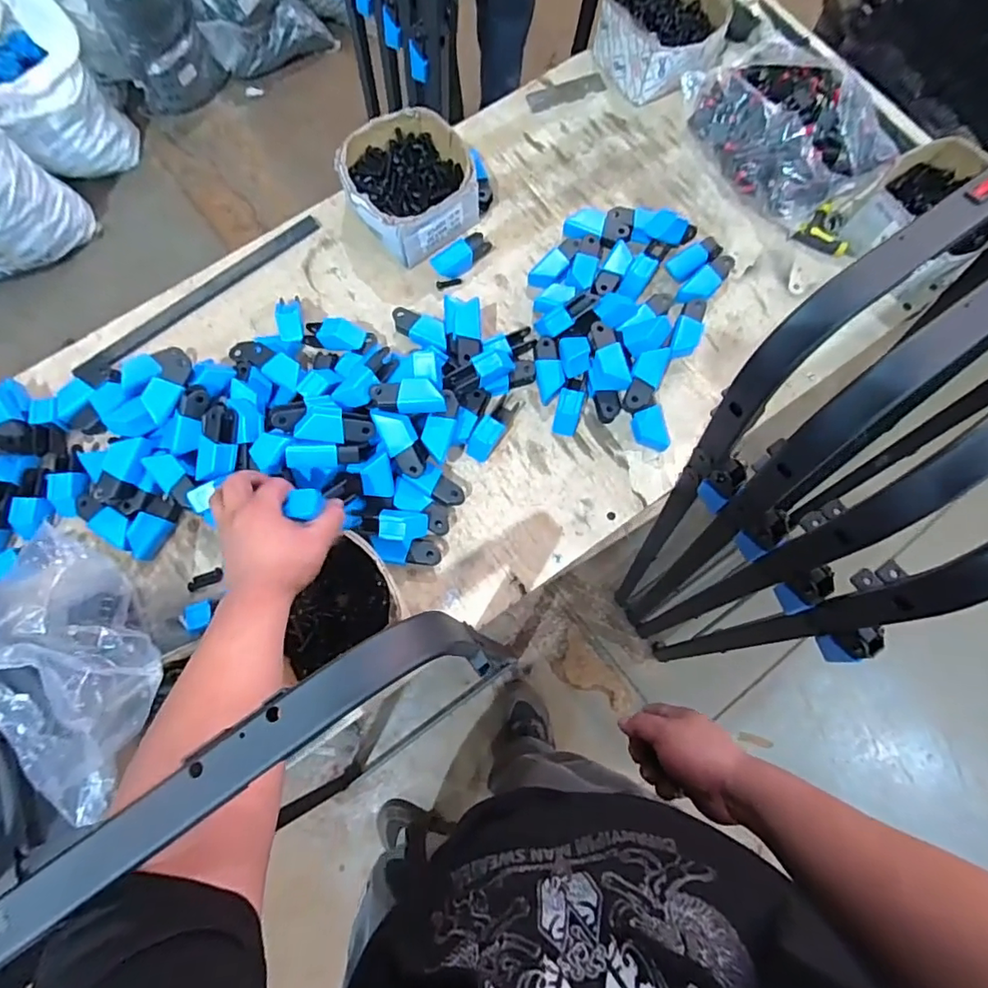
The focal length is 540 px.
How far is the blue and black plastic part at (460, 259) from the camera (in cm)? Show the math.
Endpoints: (437, 275), (488, 240)
Actual size ≈ 8.3 cm
Size in the image = √((488 - 437)² + (275 - 240)²) = 62 px
Distance from the camera = focal length · actual size / size in the image = 540 · 8.3 / 62 = 72.3 cm
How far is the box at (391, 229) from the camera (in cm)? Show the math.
Endpoints: (372, 119), (453, 241)
Actual size ≈ 20.2 cm
Size in the image = √((453 - 372)² + (241 - 119)²) = 146 px
Distance from the camera = focal length · actual size / size in the image = 540 · 20.2 / 146 = 74.7 cm
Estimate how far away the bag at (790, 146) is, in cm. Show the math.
Endpoints: (689, 76), (792, 231)
Actual size ≈ 26.4 cm
Size in the image = √((792 - 689)² + (231 - 76)²) = 186 px
Distance from the camera = focal length · actual size / size in the image = 540 · 26.4 / 186 = 76.6 cm
